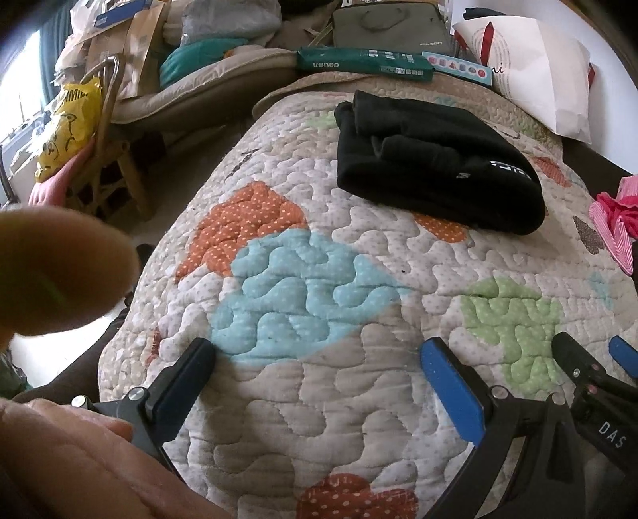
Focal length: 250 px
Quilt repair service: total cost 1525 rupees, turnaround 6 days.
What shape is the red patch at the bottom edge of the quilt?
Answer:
It is shaped like a heart.
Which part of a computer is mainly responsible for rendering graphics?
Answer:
The GPU (graphics processing unit)
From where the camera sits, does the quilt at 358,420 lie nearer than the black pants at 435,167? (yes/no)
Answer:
Yes
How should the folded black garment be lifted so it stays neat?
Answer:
Support it from underneath, keeping it level
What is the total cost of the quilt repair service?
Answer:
1525 rupees
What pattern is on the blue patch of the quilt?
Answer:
Small white dots
